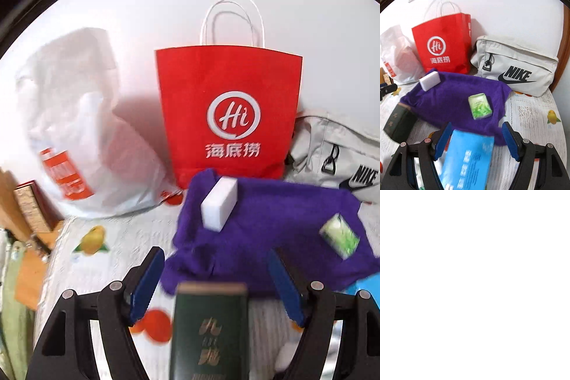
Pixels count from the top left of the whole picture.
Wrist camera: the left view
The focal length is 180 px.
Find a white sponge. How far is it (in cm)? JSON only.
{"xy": [219, 205], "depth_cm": 26.3}
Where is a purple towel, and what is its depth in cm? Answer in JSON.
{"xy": [278, 233], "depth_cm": 29.4}
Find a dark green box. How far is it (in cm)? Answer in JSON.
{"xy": [209, 330], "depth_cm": 14.4}
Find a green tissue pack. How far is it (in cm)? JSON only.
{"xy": [340, 235], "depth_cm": 25.7}
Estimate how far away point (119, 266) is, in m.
0.249
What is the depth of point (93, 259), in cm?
24.9
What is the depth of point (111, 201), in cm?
26.3
